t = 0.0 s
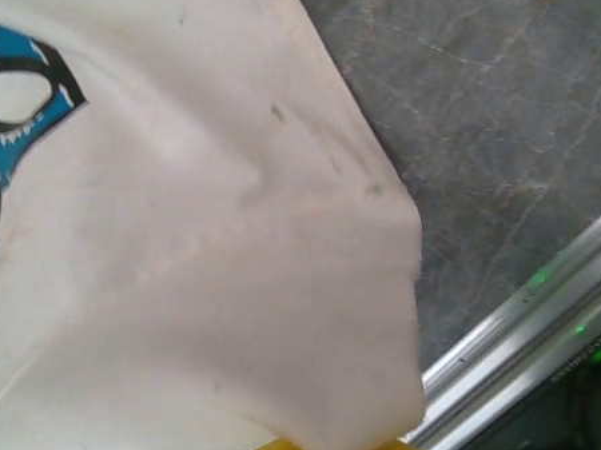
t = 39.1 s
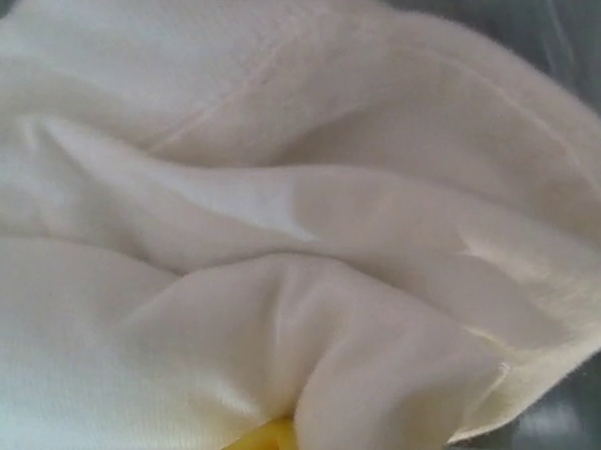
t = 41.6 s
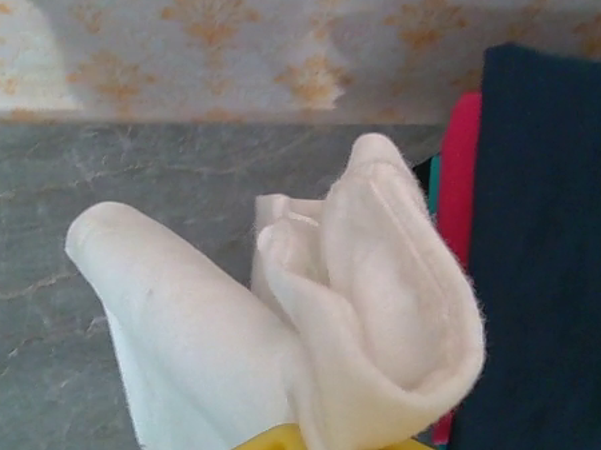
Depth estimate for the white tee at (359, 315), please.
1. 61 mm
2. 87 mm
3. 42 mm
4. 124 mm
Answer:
2.
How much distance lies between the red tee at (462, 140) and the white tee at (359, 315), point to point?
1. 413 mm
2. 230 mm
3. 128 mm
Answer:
2.
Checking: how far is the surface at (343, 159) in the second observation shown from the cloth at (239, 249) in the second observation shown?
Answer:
22 mm
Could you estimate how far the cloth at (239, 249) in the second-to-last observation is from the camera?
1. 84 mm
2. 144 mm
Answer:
1.
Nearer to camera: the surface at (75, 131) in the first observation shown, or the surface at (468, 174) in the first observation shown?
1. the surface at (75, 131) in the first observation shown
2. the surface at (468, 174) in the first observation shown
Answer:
2.
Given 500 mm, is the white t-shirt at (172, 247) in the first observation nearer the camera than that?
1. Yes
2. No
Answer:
1.
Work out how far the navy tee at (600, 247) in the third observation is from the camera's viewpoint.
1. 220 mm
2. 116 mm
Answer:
1.
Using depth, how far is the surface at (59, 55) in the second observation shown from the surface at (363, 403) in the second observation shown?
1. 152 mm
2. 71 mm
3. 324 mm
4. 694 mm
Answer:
2.
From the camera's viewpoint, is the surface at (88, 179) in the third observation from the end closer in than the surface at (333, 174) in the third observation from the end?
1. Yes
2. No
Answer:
2.
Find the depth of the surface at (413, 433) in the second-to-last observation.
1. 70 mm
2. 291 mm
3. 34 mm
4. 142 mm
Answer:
1.
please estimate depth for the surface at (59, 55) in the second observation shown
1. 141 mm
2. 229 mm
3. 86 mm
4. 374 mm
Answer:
3.
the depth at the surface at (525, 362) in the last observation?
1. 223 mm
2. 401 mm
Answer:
1.
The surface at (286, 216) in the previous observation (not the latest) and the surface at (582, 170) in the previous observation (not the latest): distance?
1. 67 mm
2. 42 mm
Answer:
2.
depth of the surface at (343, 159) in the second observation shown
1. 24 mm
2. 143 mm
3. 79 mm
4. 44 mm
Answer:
3.
